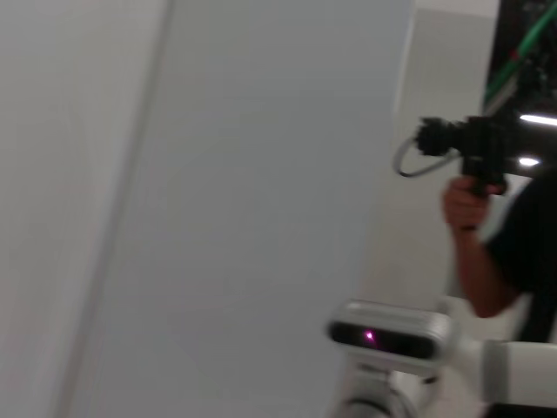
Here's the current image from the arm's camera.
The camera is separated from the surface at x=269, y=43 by 0.747 metres.
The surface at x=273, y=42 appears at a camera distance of 0.745 metres.
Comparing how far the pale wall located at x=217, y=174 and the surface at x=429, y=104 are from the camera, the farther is the surface at x=429, y=104.
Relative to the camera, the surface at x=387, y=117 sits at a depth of 0.711 metres.
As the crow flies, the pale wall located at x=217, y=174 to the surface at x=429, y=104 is 0.802 metres.
